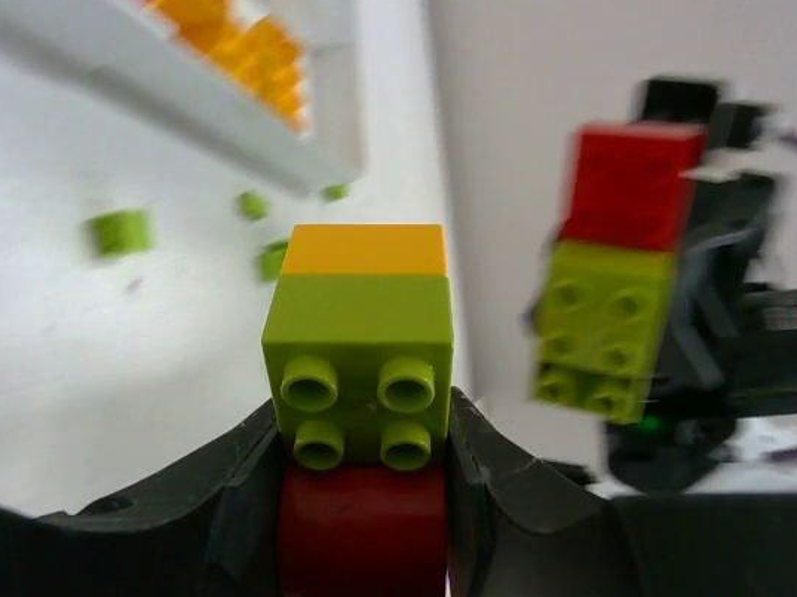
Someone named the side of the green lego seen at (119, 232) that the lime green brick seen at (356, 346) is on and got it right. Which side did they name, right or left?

right

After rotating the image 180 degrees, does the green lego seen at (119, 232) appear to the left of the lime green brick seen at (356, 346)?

no

